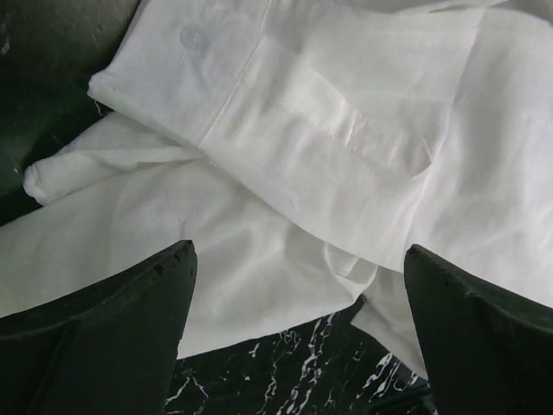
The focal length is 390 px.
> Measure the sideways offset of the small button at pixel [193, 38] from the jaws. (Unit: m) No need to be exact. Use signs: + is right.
-0.06
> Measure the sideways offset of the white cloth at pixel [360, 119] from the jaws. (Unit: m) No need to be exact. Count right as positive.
+0.03
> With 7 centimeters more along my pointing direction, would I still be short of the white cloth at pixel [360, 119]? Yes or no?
Yes.
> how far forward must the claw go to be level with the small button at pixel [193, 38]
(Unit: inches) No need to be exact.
4
